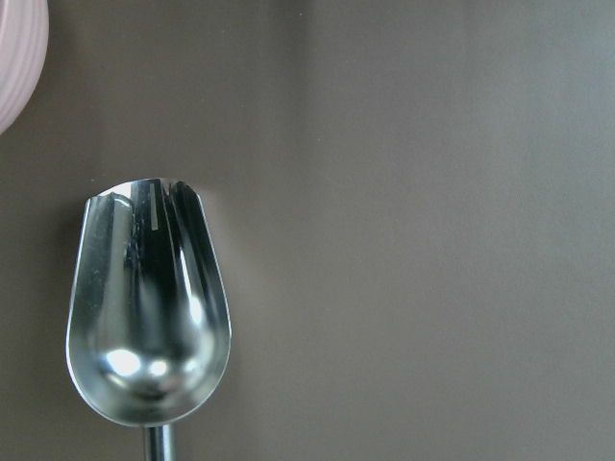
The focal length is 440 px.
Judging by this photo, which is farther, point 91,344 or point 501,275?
point 501,275

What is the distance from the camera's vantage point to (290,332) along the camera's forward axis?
301 millimetres

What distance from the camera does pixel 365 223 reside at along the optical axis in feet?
0.967

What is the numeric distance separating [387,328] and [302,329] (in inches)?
2.29

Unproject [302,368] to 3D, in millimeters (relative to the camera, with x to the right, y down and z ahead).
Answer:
(-4, 95, 304)

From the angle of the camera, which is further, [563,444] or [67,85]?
[563,444]

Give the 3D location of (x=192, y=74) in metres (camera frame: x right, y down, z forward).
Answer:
(-0.074, -0.099, 0.285)

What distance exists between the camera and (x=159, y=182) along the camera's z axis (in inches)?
11.26

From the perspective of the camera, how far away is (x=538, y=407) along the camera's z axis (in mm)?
308

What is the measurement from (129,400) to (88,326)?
0.168ft

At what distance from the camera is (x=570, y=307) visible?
0.302 meters

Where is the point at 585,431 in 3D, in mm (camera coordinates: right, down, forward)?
(194, 142, 310)

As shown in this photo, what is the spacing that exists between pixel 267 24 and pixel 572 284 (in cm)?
26.5

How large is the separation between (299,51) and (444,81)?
0.095 meters

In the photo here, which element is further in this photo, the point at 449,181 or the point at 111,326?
the point at 449,181

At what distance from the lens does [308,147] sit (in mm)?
290

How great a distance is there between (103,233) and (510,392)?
0.952 feet

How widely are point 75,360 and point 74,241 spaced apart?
7.8 cm

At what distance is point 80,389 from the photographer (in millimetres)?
260

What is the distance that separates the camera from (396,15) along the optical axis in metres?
0.283

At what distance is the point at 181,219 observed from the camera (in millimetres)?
281
